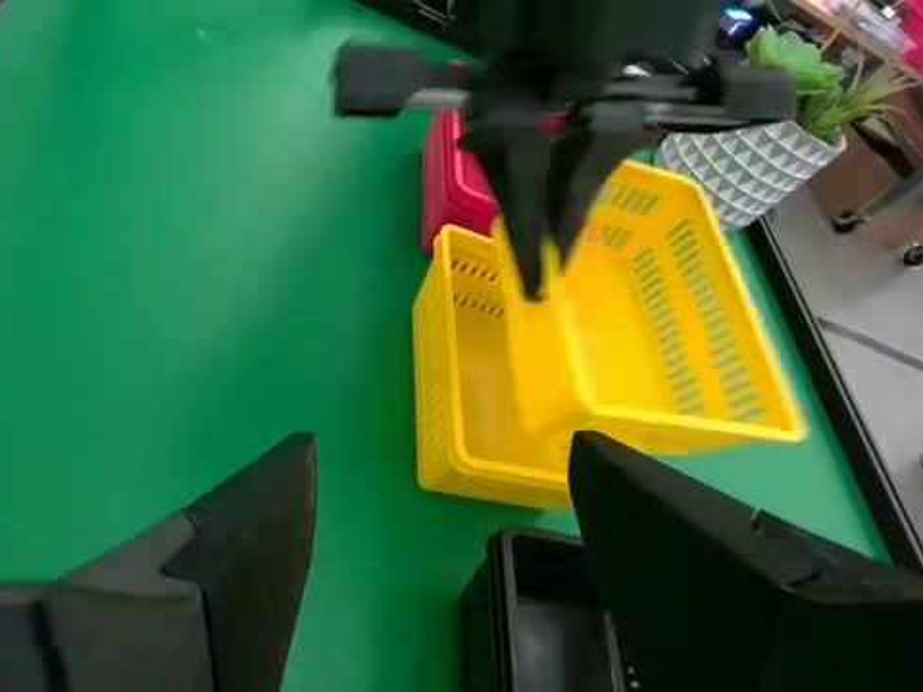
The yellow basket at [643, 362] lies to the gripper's right.
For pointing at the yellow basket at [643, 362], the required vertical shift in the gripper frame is down.
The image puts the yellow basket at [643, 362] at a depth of 0.350 m.
